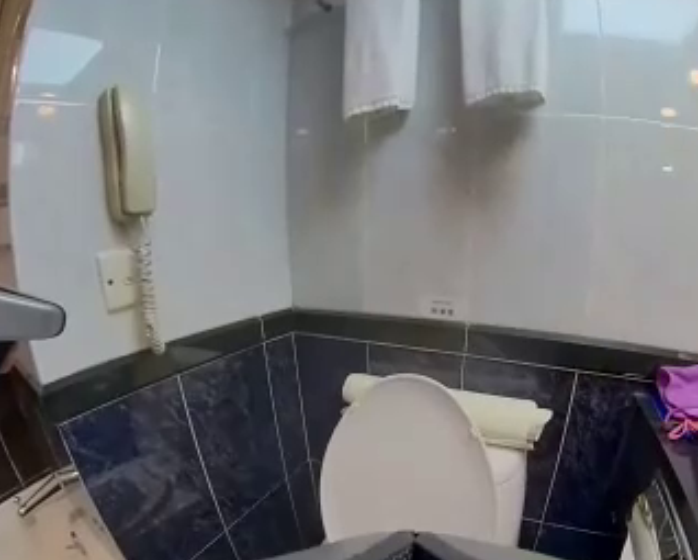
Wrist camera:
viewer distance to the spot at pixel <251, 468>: 73.8 centimetres
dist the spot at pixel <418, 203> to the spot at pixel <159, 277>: 50.5 centimetres
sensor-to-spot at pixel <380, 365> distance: 75.5 centimetres
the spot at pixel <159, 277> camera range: 58.9 centimetres
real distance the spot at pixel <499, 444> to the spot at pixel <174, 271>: 68.7 centimetres
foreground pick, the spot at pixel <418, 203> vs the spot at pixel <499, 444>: The spot at pixel <499, 444>
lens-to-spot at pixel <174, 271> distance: 61.6 centimetres
